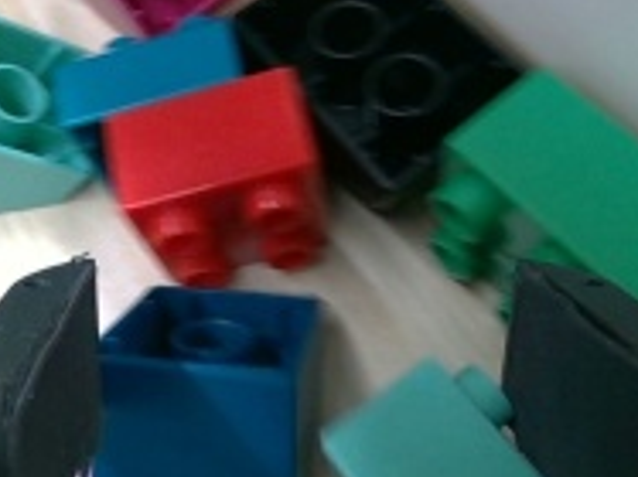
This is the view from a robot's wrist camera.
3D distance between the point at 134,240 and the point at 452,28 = 72 mm
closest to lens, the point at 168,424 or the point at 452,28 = The point at 168,424
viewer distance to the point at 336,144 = 127 mm
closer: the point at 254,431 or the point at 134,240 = The point at 254,431
